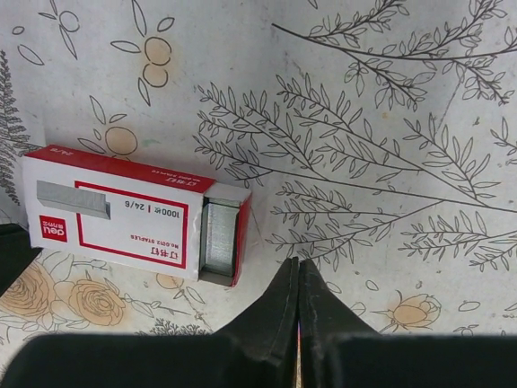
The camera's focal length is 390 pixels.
How broad is the red-and-white box located at (148, 217)? Report lengths in mm.
39
Actual length of the red-and-white box located at (148, 217), please. Report lengths in mm.
82
